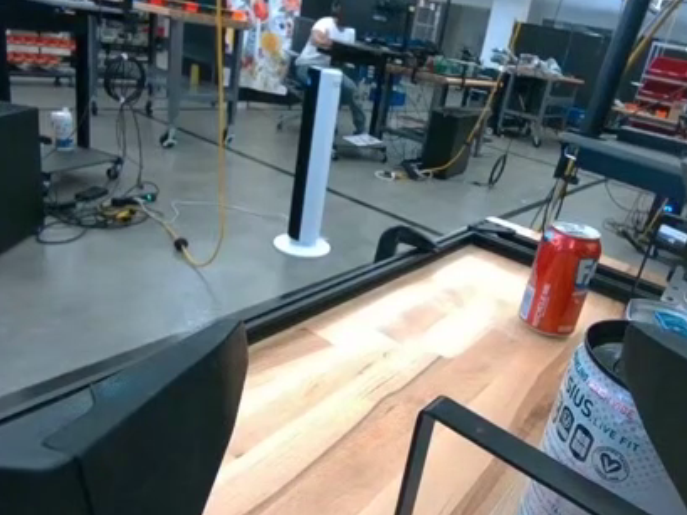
pixel <365, 111> depth (feet): 14.9
pixel <83, 232> depth (feet): 8.1
pixel <128, 249> depth (feet): 7.8
